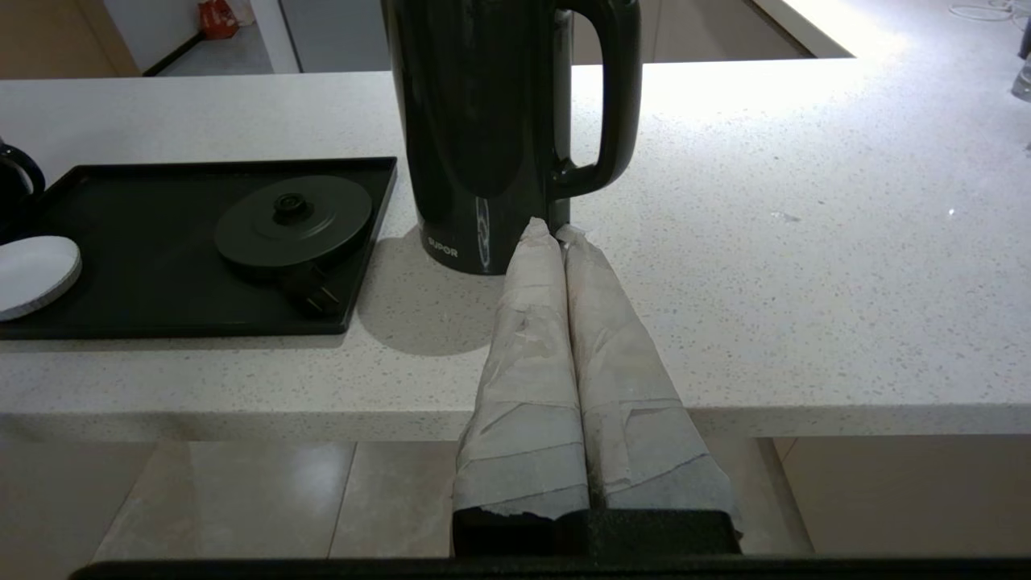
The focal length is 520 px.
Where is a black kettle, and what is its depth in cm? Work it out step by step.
Position in the image: (491, 121)
Opposite edges: (404, 137), (635, 137)
Size in pixels = 635 - 404 = 231 px
True size: about 16.3 cm
Distance = focal length * true size / size in pixels = 520 * 16.3 / 231 = 36.7 cm
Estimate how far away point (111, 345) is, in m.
0.392
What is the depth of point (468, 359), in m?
0.370
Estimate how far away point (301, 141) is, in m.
0.598
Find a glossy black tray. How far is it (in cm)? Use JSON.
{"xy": [145, 265], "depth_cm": 45.3}
